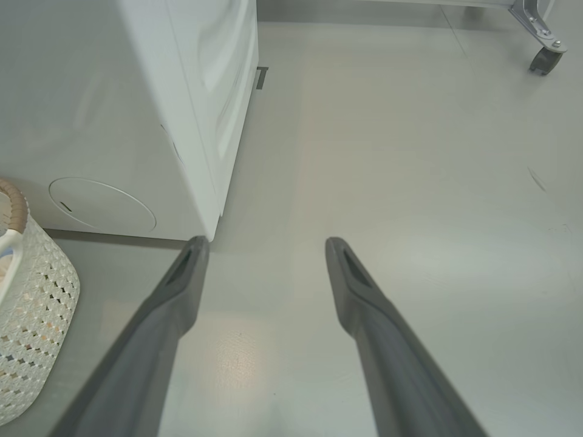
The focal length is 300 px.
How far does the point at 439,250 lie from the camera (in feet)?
1.206

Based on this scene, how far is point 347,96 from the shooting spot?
528 millimetres

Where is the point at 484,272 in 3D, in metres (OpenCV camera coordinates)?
(0.213, 0.060, 0.355)

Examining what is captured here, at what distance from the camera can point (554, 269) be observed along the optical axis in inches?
14.26

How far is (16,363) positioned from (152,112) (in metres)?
0.228

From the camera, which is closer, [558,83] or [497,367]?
[497,367]

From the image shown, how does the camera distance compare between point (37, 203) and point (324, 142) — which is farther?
point (324, 142)

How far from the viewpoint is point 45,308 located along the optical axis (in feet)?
0.774

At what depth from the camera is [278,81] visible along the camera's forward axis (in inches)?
21.45

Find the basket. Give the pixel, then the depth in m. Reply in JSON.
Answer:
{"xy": [42, 291], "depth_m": 0.233}

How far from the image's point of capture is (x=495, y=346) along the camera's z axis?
0.309 metres

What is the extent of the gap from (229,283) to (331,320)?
11.5 cm

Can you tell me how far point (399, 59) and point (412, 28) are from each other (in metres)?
0.150

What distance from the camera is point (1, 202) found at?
0.231 meters

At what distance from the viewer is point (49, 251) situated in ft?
0.802

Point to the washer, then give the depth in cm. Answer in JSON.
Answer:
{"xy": [157, 121], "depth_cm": 18.4}

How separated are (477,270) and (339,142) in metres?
0.243

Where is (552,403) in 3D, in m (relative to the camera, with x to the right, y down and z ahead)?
(0.236, 0.167, 0.284)

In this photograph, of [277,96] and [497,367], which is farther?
[277,96]
